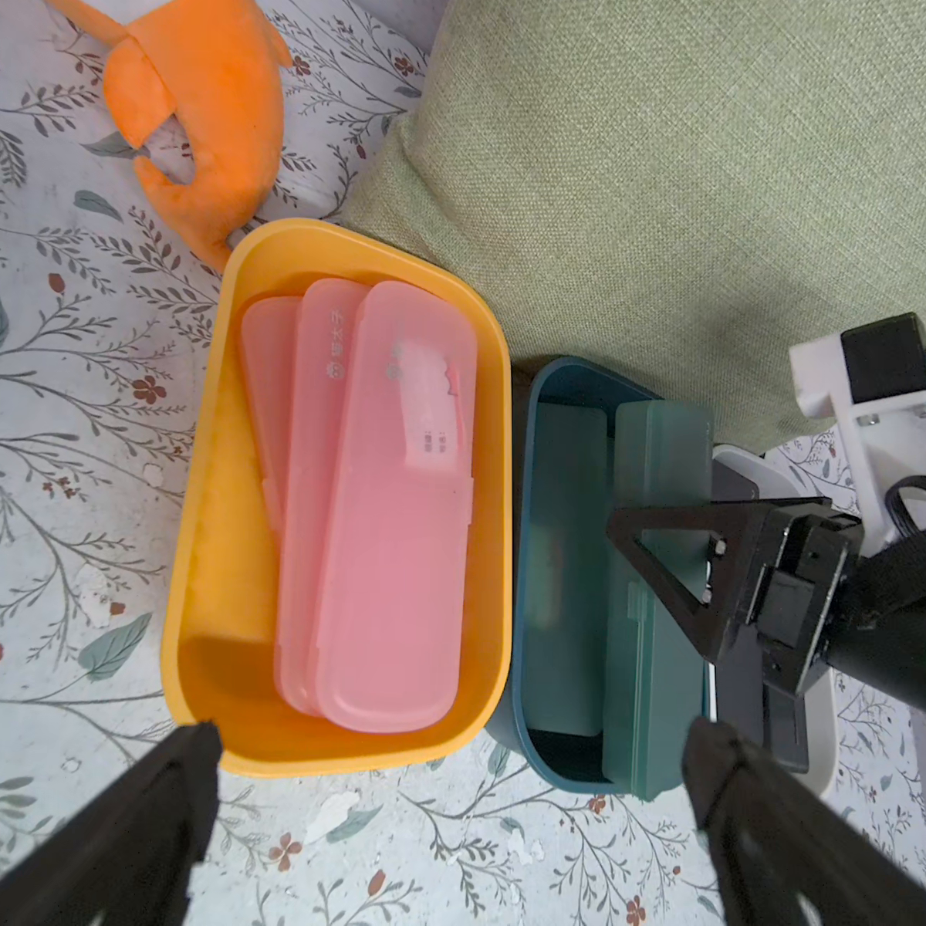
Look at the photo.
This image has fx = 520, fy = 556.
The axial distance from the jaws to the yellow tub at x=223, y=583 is 14.5 centimetres.
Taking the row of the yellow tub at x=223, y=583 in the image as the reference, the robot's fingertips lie below it.
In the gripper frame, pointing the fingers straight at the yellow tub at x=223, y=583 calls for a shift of 12.3 centimetres left and 8.3 centimetres down.
